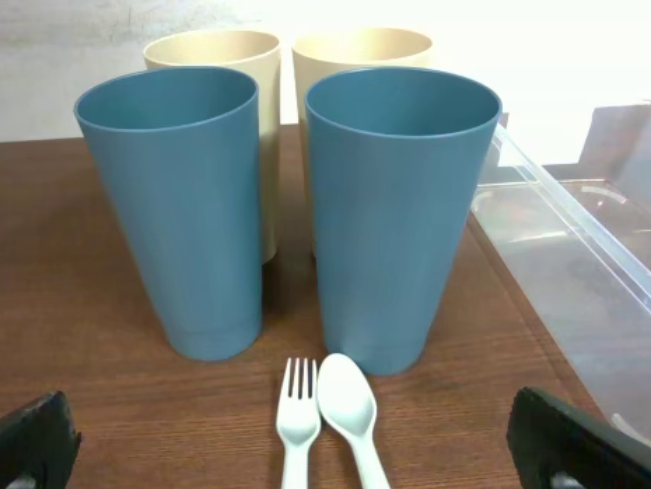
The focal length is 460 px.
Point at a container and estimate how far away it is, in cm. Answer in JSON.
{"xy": [608, 259], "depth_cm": 22.4}
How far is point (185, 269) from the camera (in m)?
0.250
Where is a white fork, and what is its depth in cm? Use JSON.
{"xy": [297, 408], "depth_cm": 26.8}
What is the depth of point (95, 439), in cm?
26.3
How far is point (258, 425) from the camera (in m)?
0.266
